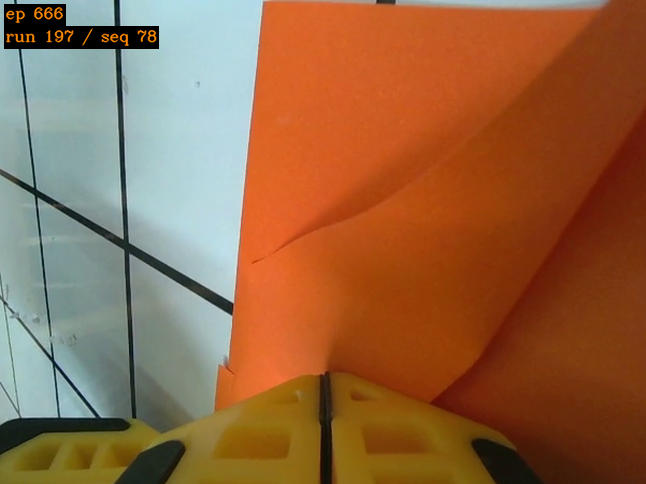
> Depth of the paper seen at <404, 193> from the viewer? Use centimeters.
7.2
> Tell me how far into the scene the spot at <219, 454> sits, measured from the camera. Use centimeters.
6.2
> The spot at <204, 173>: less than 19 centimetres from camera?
Yes.
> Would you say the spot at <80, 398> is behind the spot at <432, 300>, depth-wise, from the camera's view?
Yes.
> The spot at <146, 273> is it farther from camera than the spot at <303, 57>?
Yes.
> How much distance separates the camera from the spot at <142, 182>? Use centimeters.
13.7
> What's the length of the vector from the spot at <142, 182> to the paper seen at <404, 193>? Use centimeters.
9.8
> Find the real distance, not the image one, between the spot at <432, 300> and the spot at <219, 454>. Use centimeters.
4.1
